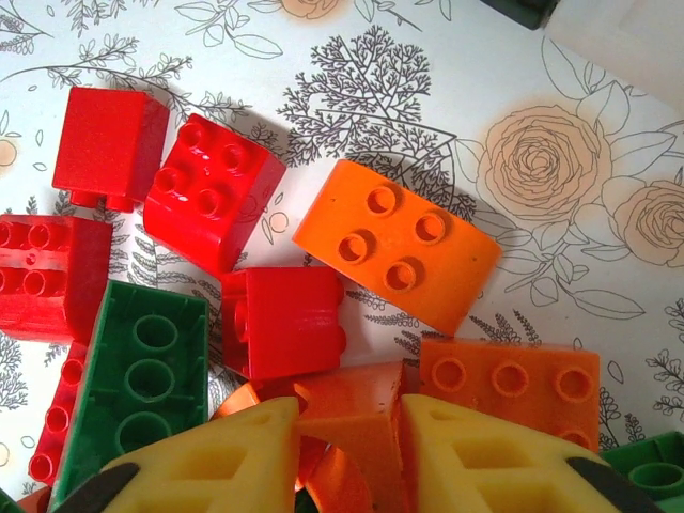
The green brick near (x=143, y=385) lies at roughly 12 centimeters from the camera.
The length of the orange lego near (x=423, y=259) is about 6 centimeters.
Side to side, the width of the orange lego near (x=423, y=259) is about 3 centimeters.
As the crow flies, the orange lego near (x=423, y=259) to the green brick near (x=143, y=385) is 9 centimeters.
